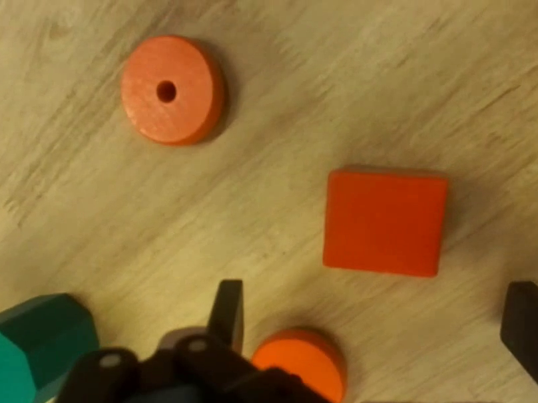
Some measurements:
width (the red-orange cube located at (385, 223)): 3 cm.
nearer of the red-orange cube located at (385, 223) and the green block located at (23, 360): The red-orange cube.
